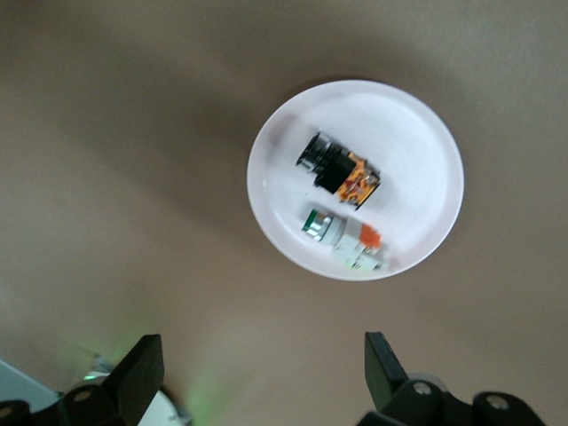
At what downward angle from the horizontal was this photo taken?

60 deg

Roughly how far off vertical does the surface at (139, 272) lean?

90 deg

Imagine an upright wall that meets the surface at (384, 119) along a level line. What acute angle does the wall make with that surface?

83 deg

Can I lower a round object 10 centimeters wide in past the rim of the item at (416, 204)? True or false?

true

